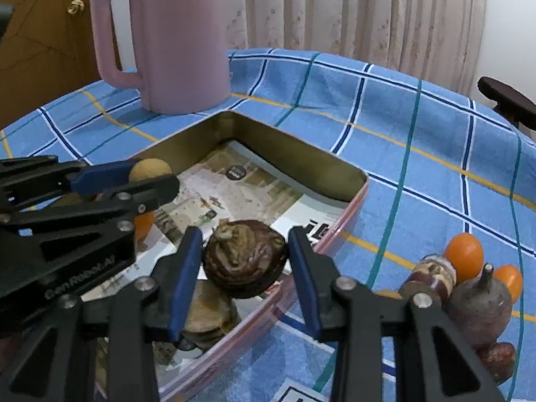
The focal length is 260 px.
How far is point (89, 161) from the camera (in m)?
0.266
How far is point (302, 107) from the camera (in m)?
0.338
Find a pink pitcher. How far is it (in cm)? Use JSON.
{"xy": [177, 29], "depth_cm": 28.7}
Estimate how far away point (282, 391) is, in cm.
10.2
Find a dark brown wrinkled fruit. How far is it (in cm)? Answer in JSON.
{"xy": [244, 257], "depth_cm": 10.7}
